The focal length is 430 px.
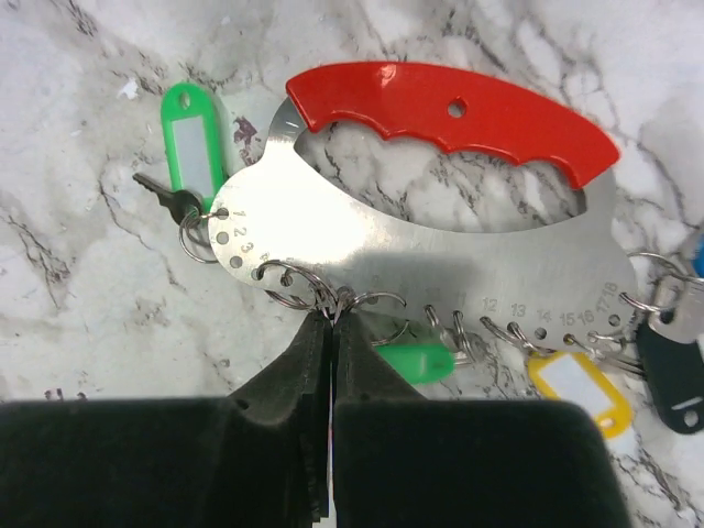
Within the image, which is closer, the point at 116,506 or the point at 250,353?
the point at 116,506

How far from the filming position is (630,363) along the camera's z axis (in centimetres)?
16.7

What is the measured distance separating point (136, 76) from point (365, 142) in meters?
0.090

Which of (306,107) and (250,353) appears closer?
(306,107)

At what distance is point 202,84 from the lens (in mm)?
159

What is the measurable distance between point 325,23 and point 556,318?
133 mm

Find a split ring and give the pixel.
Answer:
[299, 288]

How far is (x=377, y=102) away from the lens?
14.8cm

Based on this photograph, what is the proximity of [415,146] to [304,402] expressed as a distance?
0.369 feet

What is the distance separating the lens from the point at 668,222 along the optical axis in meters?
0.158

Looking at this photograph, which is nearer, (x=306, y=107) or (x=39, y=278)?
(x=306, y=107)

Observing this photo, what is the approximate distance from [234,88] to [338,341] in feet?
0.346

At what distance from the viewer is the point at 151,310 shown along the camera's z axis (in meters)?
0.175

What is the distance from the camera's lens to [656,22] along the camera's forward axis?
14.7 cm

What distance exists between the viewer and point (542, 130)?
0.486 ft

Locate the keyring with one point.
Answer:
(404, 298)

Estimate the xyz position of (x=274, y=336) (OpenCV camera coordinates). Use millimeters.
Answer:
(-33, 28, 174)

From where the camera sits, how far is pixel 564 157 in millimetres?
149

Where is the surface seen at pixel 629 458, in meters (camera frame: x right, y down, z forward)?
(0.112, 0.078, 0.174)
